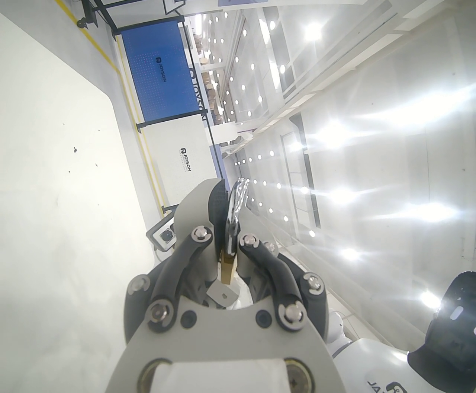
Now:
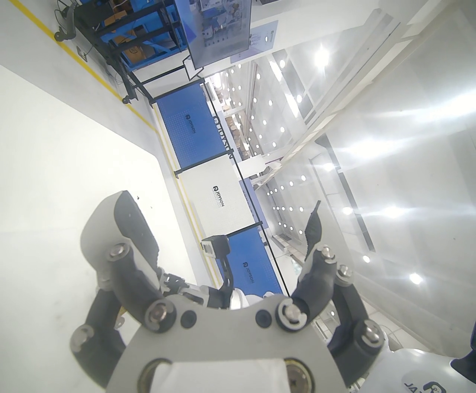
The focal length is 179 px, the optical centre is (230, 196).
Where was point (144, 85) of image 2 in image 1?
[108, 10]
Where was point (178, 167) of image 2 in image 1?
[142, 120]
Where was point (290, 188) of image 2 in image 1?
[257, 162]
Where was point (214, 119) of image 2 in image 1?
[190, 71]
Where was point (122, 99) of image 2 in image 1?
[77, 22]
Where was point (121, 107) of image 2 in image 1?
[74, 32]
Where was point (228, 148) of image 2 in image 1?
[202, 108]
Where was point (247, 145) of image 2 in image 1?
[221, 109]
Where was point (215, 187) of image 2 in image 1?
[183, 149]
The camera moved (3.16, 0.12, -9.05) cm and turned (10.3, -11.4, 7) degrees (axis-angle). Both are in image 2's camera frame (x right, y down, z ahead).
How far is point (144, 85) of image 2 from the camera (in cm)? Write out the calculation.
In image 1: (108, 10)
Lens distortion: too large to triangulate
Estimated depth ~ 304.9 cm
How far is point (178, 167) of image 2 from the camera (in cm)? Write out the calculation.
In image 1: (142, 120)
Lens distortion: small
Without the rotation = (142, 120) rotated by (-10.3, 11.4, -7) degrees = (180, 167)
Disparity in x = 180 - 178 = 2 px, too small to triangulate
Estimated depth ~ 341.2 cm
